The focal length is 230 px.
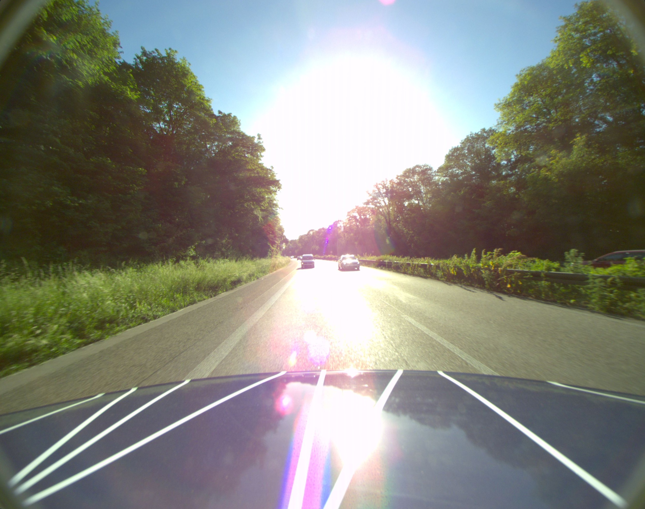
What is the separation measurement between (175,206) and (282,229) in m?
30.1

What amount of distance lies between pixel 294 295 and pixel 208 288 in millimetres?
3853

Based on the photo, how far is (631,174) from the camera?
1611 centimetres

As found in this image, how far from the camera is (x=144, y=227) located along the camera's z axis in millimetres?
11427

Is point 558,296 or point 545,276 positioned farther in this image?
point 545,276

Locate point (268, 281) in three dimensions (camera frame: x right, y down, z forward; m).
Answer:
(-3.84, 1.71, 15.79)

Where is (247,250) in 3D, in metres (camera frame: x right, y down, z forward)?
(-10.26, -0.91, 30.48)

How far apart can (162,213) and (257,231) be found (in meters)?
20.5

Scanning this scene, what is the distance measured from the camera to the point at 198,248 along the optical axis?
17.9m

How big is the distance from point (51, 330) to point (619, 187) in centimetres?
3066

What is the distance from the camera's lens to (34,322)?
4.10 metres

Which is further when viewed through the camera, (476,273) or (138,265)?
(138,265)

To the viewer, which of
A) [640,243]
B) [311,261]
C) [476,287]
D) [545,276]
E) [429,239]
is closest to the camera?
[545,276]

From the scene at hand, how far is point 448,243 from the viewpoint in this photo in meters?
38.8

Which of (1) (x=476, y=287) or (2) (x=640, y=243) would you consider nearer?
(1) (x=476, y=287)

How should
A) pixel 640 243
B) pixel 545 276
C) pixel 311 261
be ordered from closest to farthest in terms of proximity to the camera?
pixel 545 276, pixel 640 243, pixel 311 261

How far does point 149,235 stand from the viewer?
38.3ft

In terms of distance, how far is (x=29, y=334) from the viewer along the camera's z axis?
12.9 ft

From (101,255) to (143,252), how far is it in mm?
1569

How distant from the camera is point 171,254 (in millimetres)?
13684

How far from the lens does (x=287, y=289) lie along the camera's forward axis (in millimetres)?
11755

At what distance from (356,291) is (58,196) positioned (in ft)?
38.2

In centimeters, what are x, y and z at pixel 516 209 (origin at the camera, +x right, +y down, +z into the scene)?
(2289, -568, 2695)
